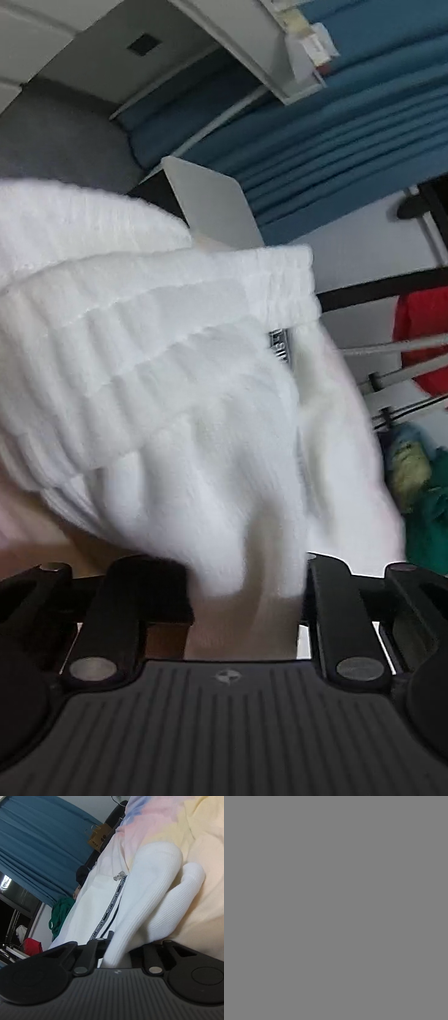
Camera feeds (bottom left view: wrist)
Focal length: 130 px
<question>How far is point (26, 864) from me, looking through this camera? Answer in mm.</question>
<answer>1250 mm</answer>
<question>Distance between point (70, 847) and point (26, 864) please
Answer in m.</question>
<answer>0.610 m</answer>
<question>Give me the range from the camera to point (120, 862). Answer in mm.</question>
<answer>311 mm</answer>
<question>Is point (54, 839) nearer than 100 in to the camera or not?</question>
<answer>yes</answer>
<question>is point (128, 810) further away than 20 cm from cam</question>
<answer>yes</answer>
